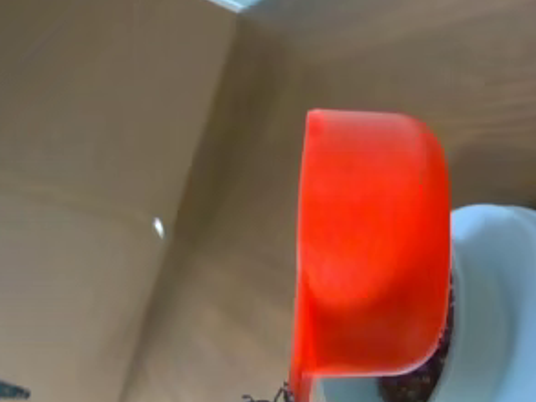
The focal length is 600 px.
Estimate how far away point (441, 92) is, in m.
0.47
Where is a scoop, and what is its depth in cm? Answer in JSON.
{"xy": [375, 205], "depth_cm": 10.7}
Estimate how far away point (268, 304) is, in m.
0.64
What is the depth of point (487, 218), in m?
0.32
